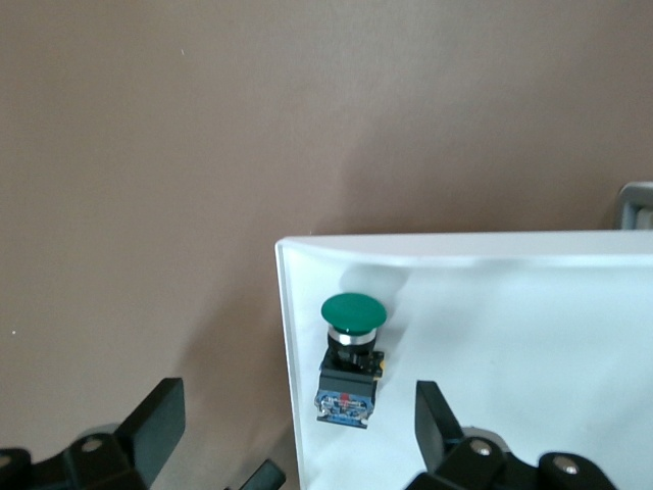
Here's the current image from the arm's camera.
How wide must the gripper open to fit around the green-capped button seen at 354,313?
3.9 cm

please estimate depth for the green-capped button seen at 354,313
23.9 cm

